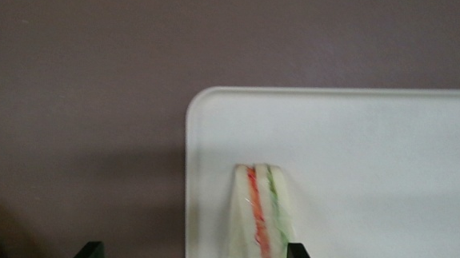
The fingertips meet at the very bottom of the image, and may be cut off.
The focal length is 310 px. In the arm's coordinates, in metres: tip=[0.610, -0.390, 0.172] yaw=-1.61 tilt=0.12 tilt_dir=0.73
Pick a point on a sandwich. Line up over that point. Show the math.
Sandwich: at (258, 245)
Where the gripper would land: (222, 183)
Offset right in the picture ≈ 0.035 m
Offset up in the picture ≈ -0.041 m
Picture right, in the arm's axes = (cos(yaw), sin(yaw)) = (cos(-1.61), sin(-1.61)) = (-0.039, -0.999)
Picture up, in the arm's axes = (-sin(yaw), cos(yaw)) = (0.999, -0.039)
Move = offset right × picture right + offset up × picture up = 0.035 × (-0.039, -0.999) + (-0.041) × (0.999, -0.039) = (-0.042, -0.033) m
New position = tip + move = (0.610, -0.390) + (-0.042, -0.033) = (0.568, -0.423) m
Length of the move = √((-0.042)² + (-0.033)²) = 0.053 m
Already lined up (within 0.02 m)? 0.053 ≥ 0.02, so no
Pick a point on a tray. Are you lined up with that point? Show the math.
Tray: at (378, 184)
Where the gripper would land: (222, 183)
Offset right in the picture ≈ 0.161 m
Offset up in the picture ≈ -0.001 m
Picture right, in the arm's axes = (cos(yaw), sin(yaw)) = (cos(-1.61), sin(-1.61)) = (-0.039, -0.999)
Picture up, in the arm's axes = (-sin(yaw), cos(yaw)) = (0.999, -0.039)
Move = offset right × picture right + offset up × picture up = 0.161 × (-0.039, -0.999) + (-0.001) × (0.999, -0.039) = (-0.007, -0.161) m
New position = tip + move = (0.610, -0.390) + (-0.007, -0.161) = (0.603, -0.551) m
Length of the move = √((-0.007)² + (-0.161)²) = 0.161 m
Lined up (within 0.02 m)? 0.161 ≥ 0.02, so no
